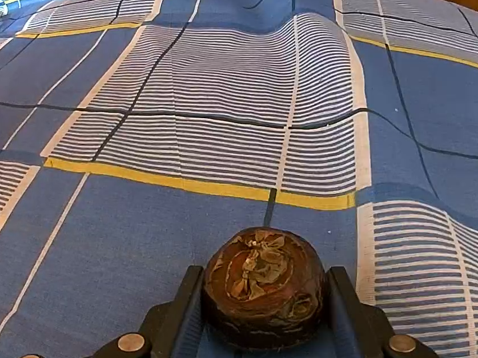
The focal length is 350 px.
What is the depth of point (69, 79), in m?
0.219
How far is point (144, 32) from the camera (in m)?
0.255
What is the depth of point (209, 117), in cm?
18.6
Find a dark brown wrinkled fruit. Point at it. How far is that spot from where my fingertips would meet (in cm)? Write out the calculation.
Where the fingertips would meet: at (268, 278), depth ≈ 12.9 cm
Dark brown wrinkled fruit: at (265, 285), depth ≈ 10.3 cm
Forward = object depth - fingertip depth = 10.3 - 12.9 = -2.6 cm
Right of the fingertips ≈ -0.1 cm
Down from the fingertips ≈ -0.5 cm
Distance = sqrt(forward^2 + right^2 + down^2) = sqrt((-2.6)^2 + (-0.1)^2 + (-0.5)^2) = 2.6 cm
